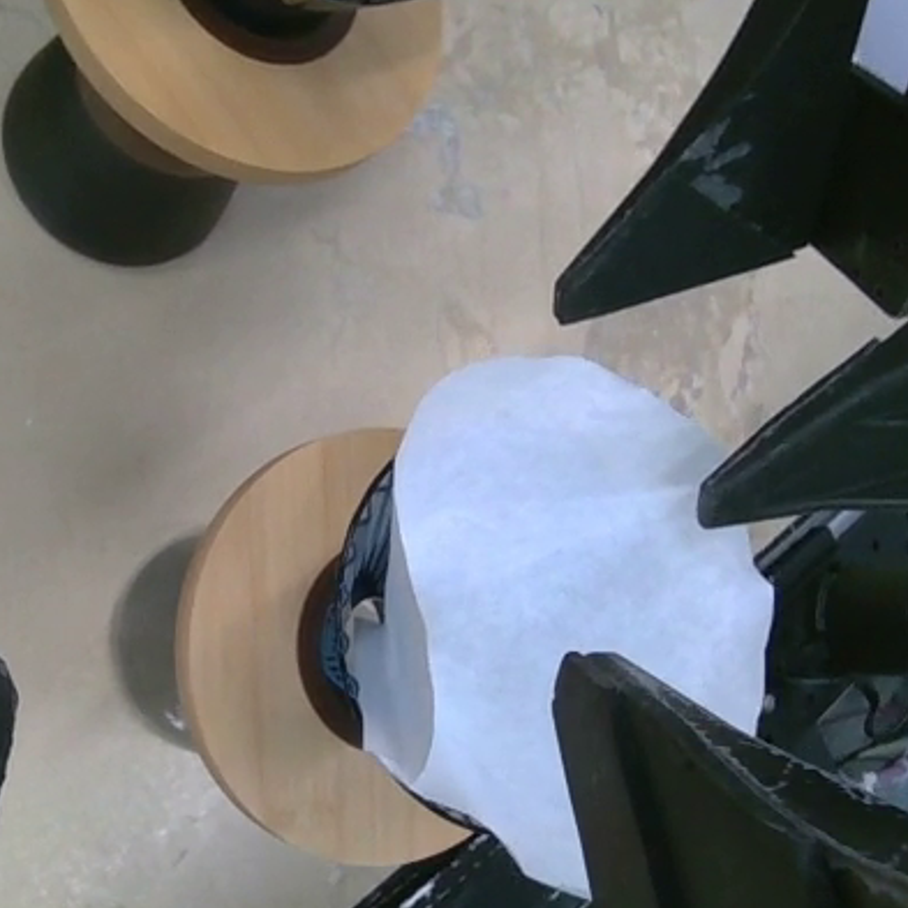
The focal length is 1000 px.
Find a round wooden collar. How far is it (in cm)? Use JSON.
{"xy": [262, 121], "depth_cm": 26.6}
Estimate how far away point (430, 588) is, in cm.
18.4
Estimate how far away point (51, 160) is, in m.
0.35
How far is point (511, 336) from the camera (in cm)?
48.5
